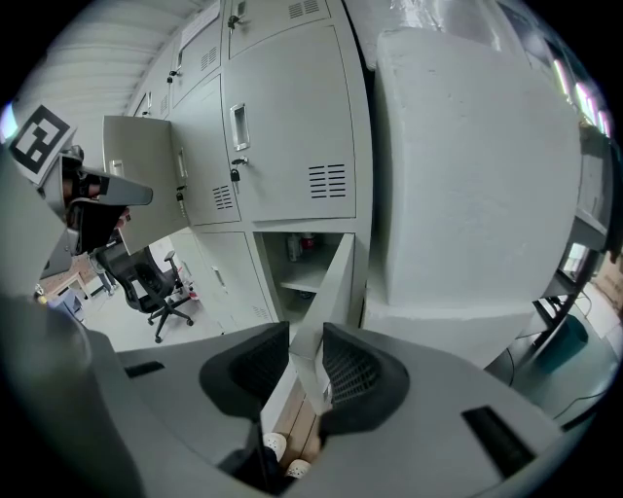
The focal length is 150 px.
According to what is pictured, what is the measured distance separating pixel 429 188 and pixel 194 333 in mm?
1761

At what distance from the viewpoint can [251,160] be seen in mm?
272

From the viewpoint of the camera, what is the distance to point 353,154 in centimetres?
22.2

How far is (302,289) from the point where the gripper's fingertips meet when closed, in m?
0.40

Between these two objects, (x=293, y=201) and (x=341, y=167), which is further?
(x=293, y=201)

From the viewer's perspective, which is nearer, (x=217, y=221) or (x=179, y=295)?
(x=217, y=221)

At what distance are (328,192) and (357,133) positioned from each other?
11.6 cm

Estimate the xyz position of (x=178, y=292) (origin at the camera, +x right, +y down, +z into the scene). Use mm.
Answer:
(-1459, 445, 1313)

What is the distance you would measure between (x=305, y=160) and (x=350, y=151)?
84 millimetres

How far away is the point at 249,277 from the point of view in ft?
1.55

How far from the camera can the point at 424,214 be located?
0.18 meters

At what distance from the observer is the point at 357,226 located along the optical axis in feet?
0.91

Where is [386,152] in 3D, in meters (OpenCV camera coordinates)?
(0.163, -0.209, 0.249)

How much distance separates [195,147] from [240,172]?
217 millimetres

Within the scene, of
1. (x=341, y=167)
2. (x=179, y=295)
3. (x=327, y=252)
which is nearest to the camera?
(x=341, y=167)

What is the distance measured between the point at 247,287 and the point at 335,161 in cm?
47.5

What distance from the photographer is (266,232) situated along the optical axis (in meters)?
0.49

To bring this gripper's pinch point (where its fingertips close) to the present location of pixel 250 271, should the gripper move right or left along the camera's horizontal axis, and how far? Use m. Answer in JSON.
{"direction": "left", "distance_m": 0.179}

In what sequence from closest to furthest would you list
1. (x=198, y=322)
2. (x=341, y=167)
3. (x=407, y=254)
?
(x=407, y=254), (x=341, y=167), (x=198, y=322)

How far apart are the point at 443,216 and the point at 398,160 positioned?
0.356 feet

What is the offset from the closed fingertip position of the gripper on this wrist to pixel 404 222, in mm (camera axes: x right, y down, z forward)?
(152, -99, 90)

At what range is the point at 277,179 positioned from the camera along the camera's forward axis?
27.8cm

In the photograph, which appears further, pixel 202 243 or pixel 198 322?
pixel 198 322

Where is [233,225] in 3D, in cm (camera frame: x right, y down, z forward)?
(-21.4, -7.9, 39.0)

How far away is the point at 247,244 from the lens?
407mm

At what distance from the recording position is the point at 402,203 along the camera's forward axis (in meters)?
0.19

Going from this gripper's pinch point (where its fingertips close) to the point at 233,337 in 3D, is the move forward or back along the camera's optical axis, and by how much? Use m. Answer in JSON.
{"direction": "back", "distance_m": 0.034}
